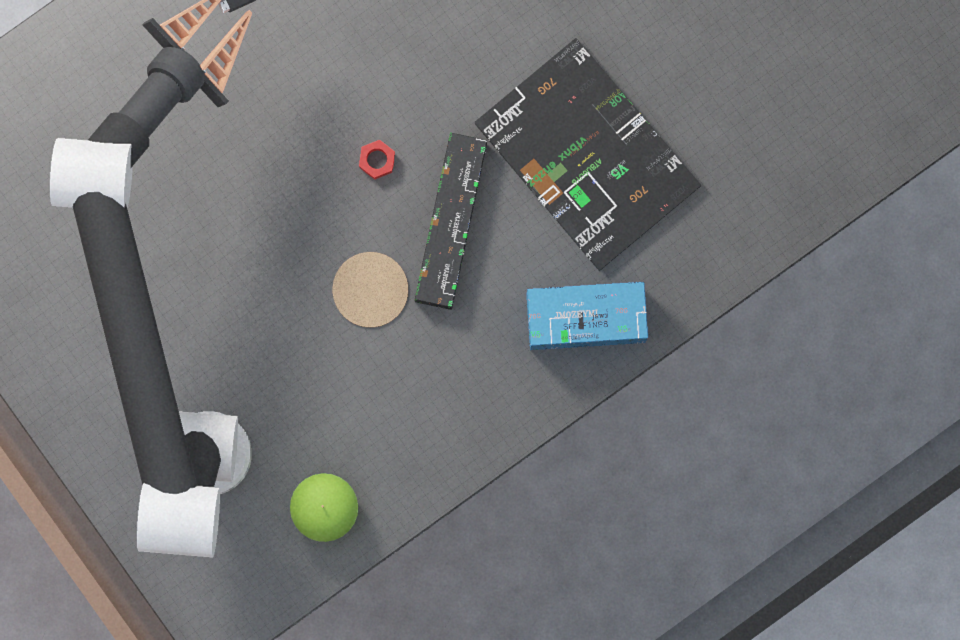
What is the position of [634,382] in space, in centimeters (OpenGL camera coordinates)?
(21.4, -8.7, -494.8)

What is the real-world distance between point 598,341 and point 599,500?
35.62 inches

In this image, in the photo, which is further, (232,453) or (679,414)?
(679,414)

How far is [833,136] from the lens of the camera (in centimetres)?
414.6

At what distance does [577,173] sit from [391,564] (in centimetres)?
97.5

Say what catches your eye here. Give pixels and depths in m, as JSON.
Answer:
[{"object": "box", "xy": [450, 221], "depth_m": 4.100}, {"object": "nut", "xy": [381, 148], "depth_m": 4.122}]

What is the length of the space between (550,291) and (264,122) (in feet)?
1.293

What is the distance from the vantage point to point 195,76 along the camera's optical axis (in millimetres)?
3879

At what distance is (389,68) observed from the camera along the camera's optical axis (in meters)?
4.151

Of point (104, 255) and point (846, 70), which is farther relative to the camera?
point (846, 70)

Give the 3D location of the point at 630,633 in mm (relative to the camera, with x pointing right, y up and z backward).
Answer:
(207, -432, -4918)

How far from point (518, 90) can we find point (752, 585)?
72.2cm

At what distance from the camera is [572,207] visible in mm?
4122

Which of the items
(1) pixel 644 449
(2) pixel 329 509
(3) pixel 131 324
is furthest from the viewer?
(1) pixel 644 449

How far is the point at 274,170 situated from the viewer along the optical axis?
414.0 centimetres

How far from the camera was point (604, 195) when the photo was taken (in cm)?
412.4

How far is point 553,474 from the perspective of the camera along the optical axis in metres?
4.936

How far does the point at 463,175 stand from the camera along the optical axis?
410.4 cm
